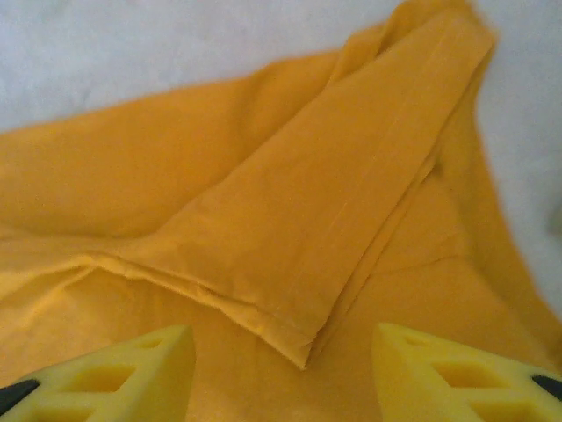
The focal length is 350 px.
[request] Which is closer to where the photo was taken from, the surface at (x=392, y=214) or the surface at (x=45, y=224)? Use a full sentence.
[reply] The surface at (x=392, y=214) and the surface at (x=45, y=224) differ in depth, and the closer of them is the surface at (x=392, y=214).
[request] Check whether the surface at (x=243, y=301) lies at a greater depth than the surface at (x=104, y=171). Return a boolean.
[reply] false
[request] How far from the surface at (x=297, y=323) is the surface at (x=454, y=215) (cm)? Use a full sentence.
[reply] The segment joining the surface at (x=454, y=215) and the surface at (x=297, y=323) has a length of 10.1 cm.
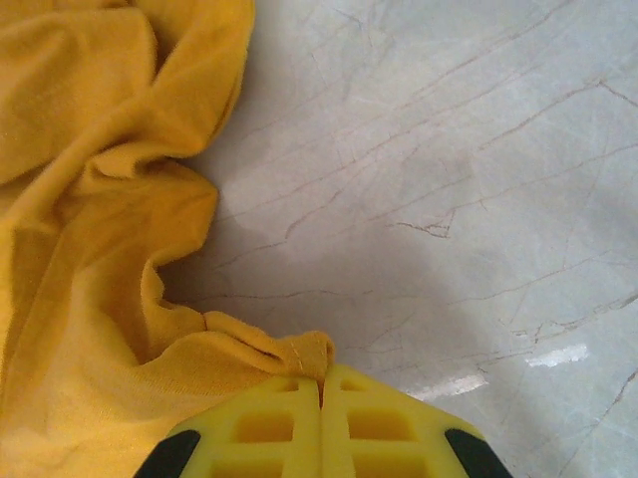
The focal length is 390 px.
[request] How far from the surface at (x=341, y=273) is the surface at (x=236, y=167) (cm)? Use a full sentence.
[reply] The segment joining the surface at (x=236, y=167) and the surface at (x=341, y=273) has a length of 5.7 cm.
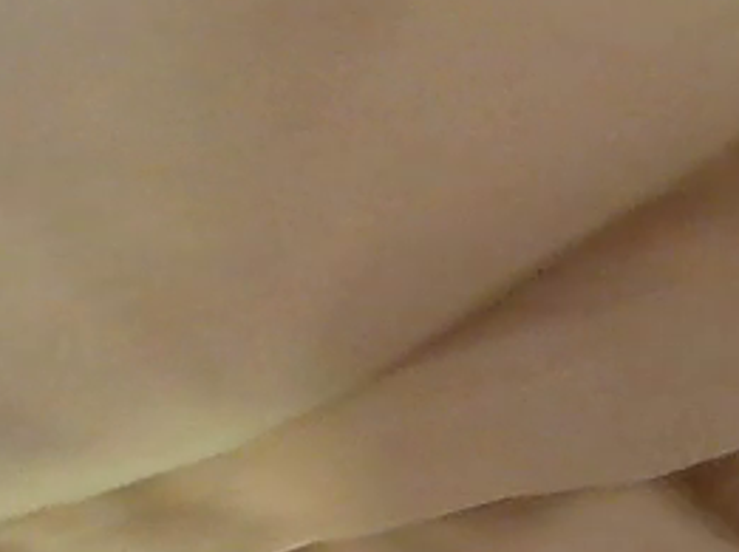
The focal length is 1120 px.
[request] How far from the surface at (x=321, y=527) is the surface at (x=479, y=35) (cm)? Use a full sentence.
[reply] The segment joining the surface at (x=479, y=35) and the surface at (x=321, y=527) has a length of 7.2 cm.
